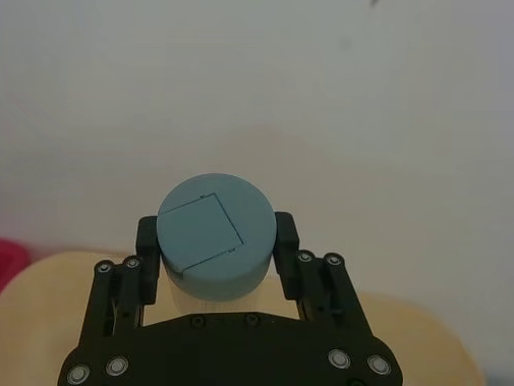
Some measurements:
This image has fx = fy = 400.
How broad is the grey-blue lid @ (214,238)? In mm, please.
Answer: 47 mm
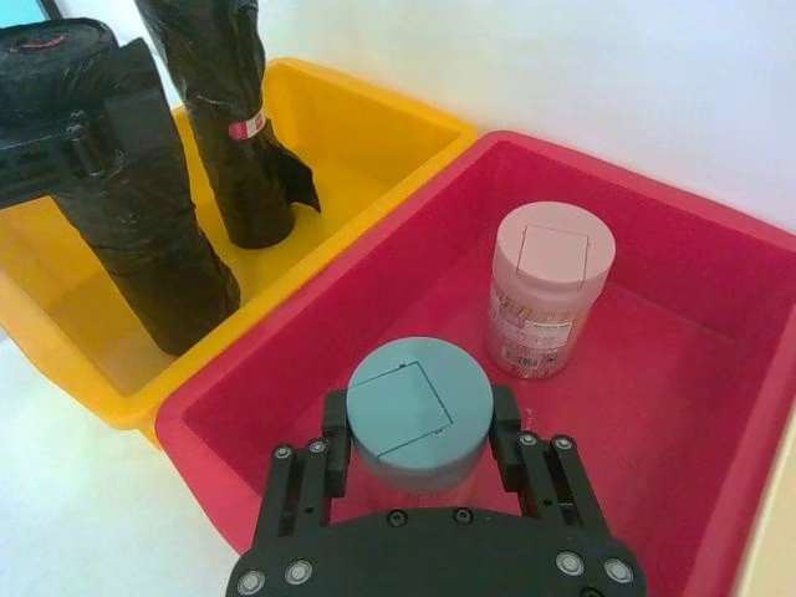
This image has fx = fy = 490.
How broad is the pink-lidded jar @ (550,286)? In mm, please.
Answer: 46 mm
